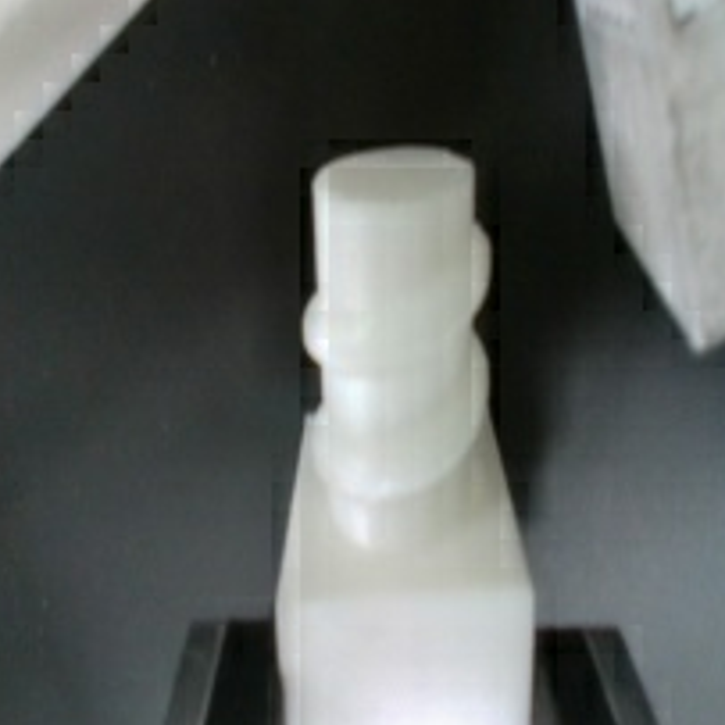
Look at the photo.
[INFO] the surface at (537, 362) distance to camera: 10.7 cm
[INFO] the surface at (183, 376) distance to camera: 10.9 cm
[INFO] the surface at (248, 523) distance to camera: 11.4 cm
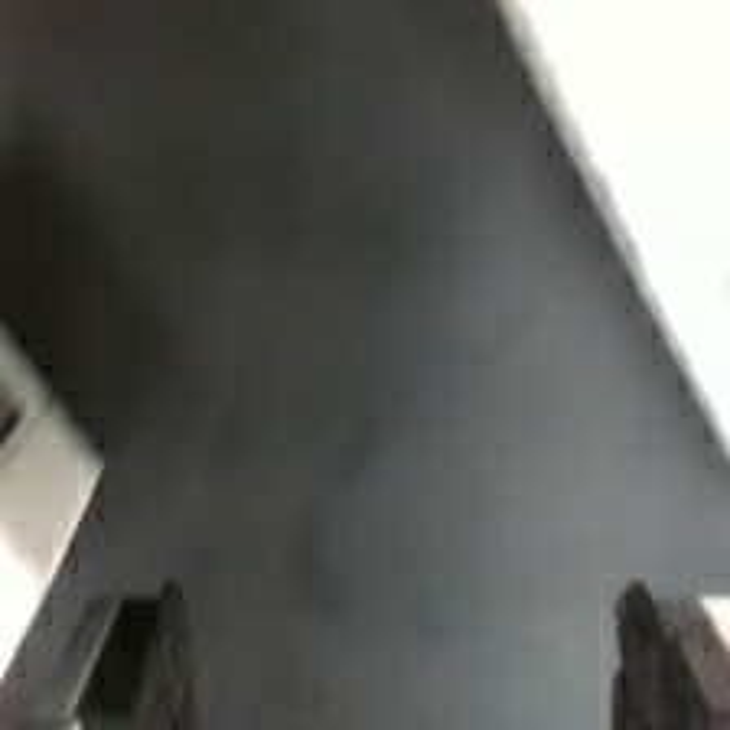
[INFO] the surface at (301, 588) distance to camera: 16.6 cm
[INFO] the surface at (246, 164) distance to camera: 13.5 cm
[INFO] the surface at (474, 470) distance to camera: 15.5 cm
